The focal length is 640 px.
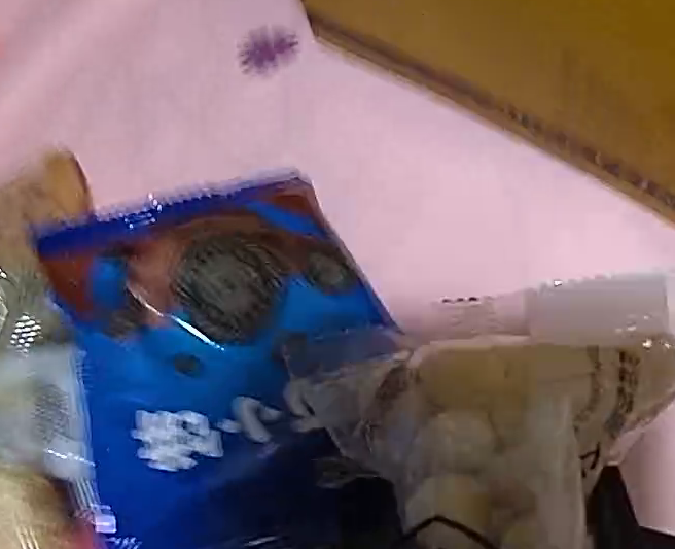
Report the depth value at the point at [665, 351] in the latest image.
10.9 cm

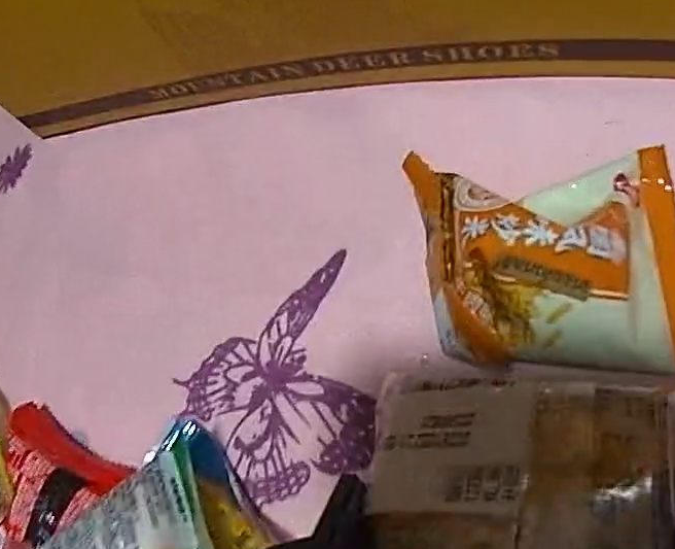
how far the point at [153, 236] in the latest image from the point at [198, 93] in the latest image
5.3 cm

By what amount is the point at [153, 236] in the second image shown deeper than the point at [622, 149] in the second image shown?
5.9 cm

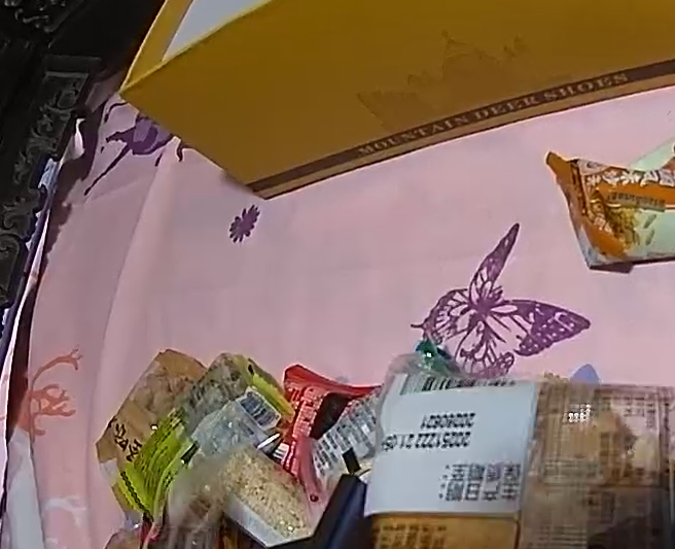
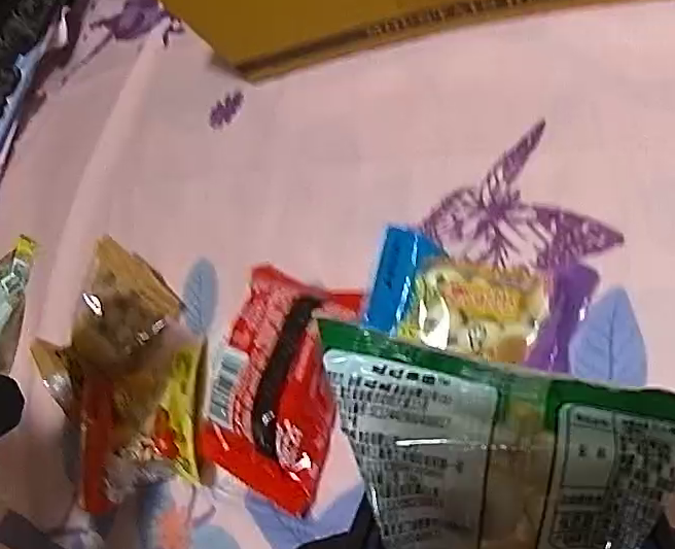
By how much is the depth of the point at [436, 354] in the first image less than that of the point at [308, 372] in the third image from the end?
5.6 cm

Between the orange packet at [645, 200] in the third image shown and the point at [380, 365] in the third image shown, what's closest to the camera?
the orange packet at [645, 200] in the third image shown

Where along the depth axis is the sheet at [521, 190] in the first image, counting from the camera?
18.8 cm

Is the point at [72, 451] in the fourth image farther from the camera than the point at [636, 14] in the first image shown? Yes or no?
yes

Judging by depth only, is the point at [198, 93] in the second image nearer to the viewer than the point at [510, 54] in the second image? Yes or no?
no

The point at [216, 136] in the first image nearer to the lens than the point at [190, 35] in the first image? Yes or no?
yes

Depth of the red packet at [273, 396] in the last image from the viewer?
22.4 cm

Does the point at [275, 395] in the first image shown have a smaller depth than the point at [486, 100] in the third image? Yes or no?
yes

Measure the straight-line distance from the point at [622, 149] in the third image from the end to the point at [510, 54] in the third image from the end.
4.2 cm

